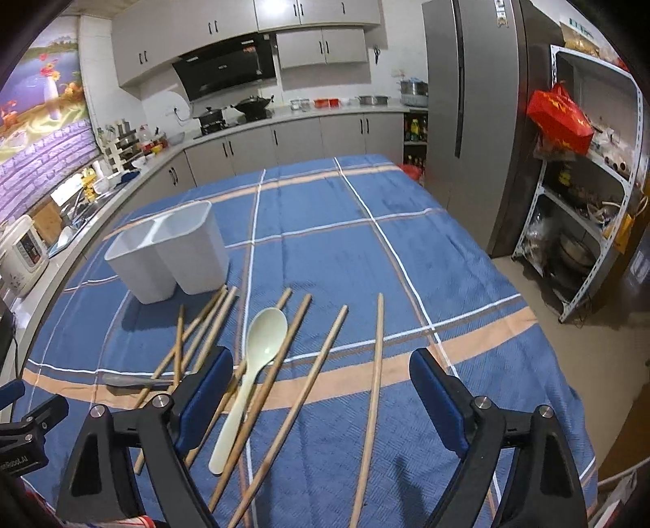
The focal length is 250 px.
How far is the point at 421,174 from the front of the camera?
2025mm

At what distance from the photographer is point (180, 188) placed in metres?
1.626

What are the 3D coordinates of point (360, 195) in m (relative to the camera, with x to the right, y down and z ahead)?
(0.072, -0.155, 0.429)

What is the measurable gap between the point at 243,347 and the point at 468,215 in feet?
5.460

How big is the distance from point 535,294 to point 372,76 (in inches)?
96.73

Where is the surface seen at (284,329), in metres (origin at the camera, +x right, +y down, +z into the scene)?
(-0.035, 0.046, 0.237)

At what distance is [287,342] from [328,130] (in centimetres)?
209.6

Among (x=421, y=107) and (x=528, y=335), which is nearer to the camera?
(x=528, y=335)

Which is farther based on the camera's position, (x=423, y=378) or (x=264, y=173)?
(x=264, y=173)

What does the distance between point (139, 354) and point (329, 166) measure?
53.7cm

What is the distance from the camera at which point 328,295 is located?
26.9 centimetres

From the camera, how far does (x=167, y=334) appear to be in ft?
0.817

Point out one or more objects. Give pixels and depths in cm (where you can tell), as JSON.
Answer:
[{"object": "metal shelf rack", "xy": [573, 212]}, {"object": "green spoon", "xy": [252, 374], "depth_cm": 20.2}, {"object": "grey fridge", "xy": [471, 118], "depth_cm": 103.8}]

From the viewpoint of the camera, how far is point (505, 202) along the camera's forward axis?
107.1 centimetres

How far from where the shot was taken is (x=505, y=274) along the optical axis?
49.54 inches

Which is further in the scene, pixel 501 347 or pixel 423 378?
pixel 501 347

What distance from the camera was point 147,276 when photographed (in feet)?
0.834

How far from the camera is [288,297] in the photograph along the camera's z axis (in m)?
0.271
